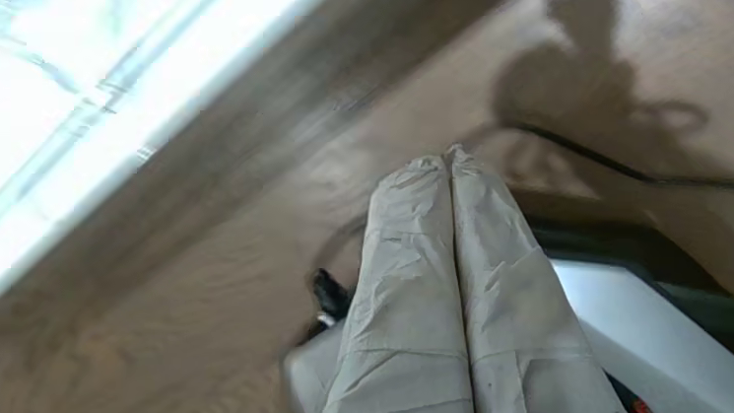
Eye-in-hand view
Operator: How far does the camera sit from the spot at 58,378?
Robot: Around 1.057 m.
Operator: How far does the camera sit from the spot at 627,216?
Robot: Around 0.727 m.
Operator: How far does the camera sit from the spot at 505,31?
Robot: Around 0.698 m.
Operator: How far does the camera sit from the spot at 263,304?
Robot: Around 0.894 m.
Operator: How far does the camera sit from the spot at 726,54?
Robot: Around 0.638 m.
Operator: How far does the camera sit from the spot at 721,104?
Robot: Around 0.656 m.
